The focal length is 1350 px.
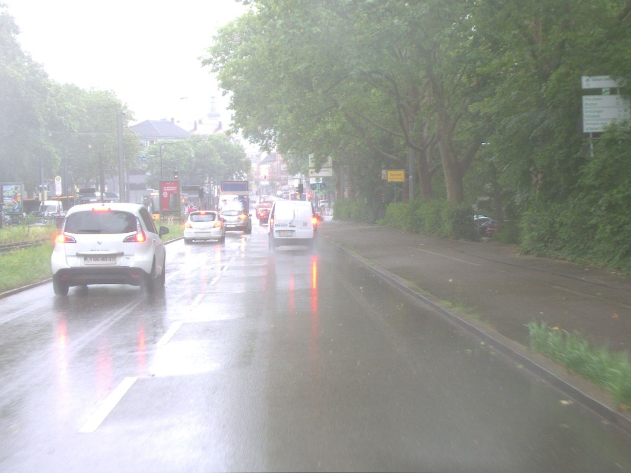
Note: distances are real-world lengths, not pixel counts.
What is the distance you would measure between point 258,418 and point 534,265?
66.6 feet

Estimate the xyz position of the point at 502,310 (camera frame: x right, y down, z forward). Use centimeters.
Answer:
(251, 98, 1811)

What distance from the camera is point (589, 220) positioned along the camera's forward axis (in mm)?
29630

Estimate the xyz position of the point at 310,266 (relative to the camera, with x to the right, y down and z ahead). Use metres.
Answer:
(-0.16, 1.05, 47.17)

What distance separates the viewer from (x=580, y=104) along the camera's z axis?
2903 cm

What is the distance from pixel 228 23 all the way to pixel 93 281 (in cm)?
5427

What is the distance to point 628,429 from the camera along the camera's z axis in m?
9.19

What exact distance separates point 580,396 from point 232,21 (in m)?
67.3

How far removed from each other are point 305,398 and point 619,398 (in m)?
2.46

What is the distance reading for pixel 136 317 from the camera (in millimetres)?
23284

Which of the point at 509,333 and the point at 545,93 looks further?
the point at 545,93

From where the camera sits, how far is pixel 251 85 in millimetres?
64487

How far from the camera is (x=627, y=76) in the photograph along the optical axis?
1093 inches

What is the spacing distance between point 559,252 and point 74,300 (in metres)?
13.7

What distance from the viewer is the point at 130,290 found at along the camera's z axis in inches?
910

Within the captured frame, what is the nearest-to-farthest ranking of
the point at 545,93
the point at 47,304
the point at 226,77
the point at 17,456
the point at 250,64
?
the point at 17,456 → the point at 47,304 → the point at 545,93 → the point at 250,64 → the point at 226,77

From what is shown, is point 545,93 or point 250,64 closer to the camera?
point 545,93

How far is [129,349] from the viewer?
23.3 metres

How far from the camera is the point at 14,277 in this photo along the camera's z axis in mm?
24930

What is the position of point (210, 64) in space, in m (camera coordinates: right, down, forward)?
(-5.82, -9.41, 74.53)

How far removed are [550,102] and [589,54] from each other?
4138 millimetres

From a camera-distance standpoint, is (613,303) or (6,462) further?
(613,303)

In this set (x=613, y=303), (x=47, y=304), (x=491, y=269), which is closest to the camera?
(x=613, y=303)
